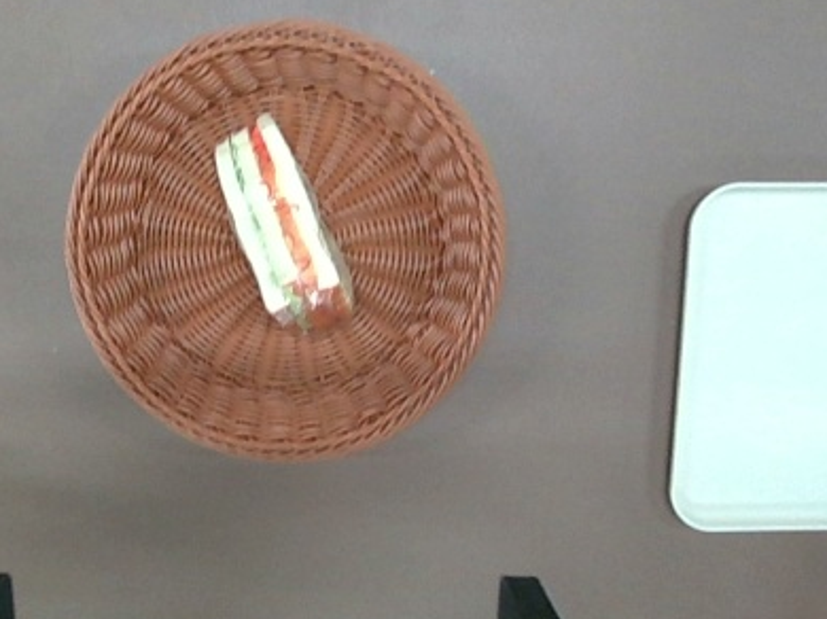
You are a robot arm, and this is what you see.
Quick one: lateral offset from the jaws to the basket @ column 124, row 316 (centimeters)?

That's 12.6 centimeters to the left.

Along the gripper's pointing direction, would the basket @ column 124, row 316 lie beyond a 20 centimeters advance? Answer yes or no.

Yes.

